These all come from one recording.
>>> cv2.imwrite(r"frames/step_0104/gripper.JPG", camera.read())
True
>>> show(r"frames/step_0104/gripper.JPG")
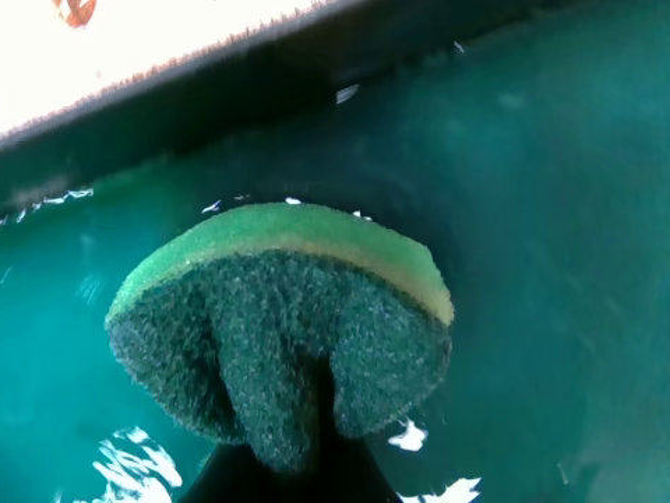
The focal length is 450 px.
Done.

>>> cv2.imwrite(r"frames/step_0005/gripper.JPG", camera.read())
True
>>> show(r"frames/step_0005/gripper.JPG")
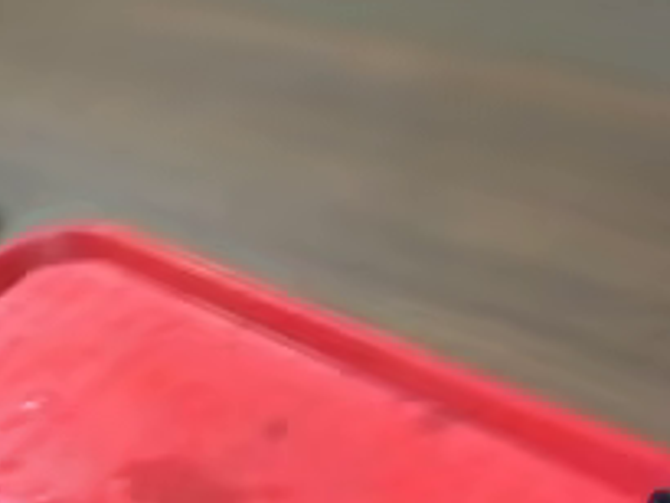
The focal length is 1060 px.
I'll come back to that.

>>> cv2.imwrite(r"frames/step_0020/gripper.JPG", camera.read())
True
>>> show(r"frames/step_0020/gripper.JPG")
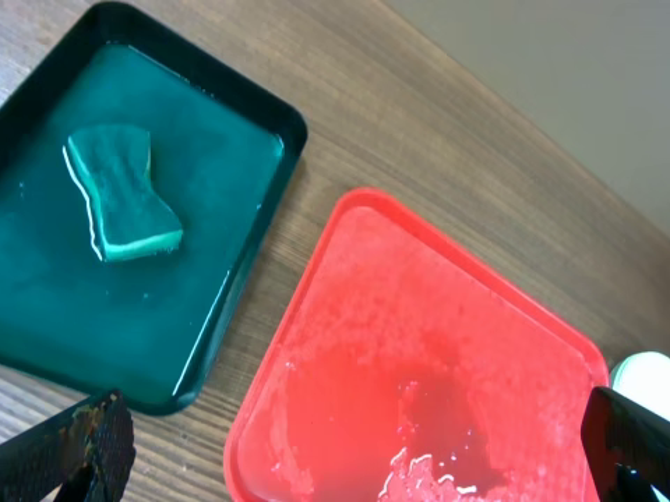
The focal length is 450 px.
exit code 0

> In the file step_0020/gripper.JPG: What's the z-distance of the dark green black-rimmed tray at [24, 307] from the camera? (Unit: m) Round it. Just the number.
0.30
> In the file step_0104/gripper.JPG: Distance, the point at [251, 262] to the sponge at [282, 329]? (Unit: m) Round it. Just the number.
0.01
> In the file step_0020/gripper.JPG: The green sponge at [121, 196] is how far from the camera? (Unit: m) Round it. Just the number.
0.32
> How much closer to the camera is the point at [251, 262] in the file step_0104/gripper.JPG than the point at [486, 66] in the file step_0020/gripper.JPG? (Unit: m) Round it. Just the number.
0.52
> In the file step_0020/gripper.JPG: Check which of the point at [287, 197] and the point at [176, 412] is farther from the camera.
point at [287, 197]
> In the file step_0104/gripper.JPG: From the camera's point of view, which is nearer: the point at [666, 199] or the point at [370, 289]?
point at [370, 289]
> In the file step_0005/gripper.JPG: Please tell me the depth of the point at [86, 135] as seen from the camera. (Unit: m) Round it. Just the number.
0.63
